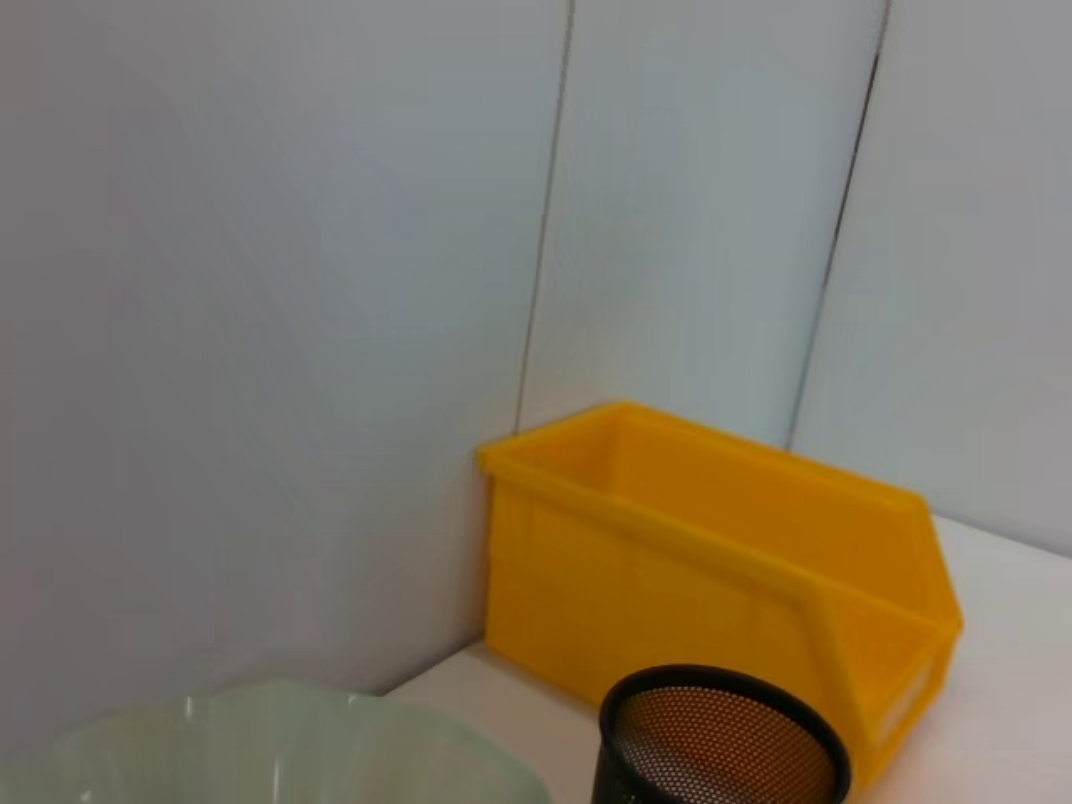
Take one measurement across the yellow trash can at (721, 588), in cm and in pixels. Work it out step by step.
True size ≈ 24.7 cm
Edge pixels: (488, 503), (947, 672)
Size in pixels = sqrt((947 - 488)^2 + (672 - 503)^2) = 489 px
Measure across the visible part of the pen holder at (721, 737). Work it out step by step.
True size ≈ 8.3 cm
Edge pixels: (600, 734), (836, 734)
Size in pixels = 836 - 600 = 236 px
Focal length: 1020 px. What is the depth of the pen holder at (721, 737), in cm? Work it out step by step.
Depth = focal length * true size / size in pixels = 1020 * 8.3 / 236 = 35.9 cm
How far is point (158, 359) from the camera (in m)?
0.36
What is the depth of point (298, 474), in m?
0.43
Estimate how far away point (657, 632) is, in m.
0.48
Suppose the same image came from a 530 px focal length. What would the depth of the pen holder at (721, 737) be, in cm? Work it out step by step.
Depth = focal length * true size / size in pixels = 530 * 8.3 / 236 = 18.6 cm
